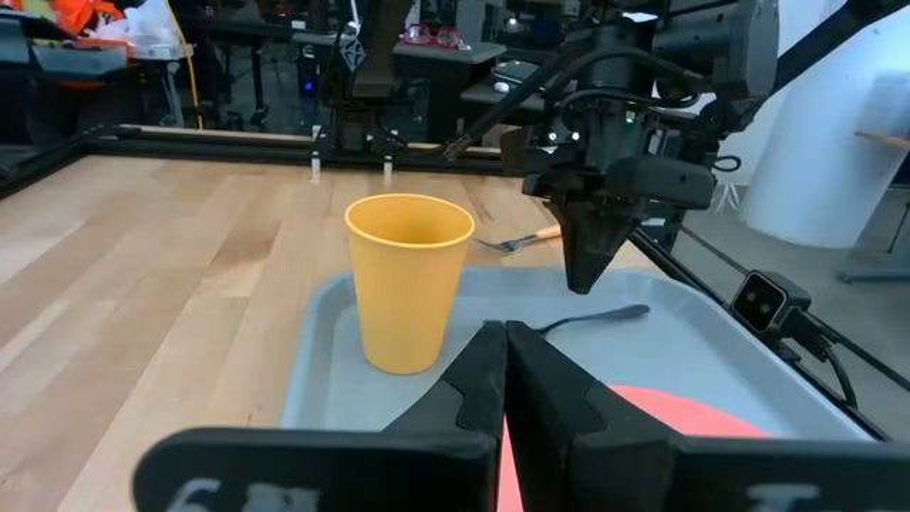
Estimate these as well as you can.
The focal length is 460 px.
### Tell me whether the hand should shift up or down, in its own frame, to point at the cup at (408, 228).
down

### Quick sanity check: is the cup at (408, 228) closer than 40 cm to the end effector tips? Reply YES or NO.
YES

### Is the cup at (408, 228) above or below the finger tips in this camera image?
above

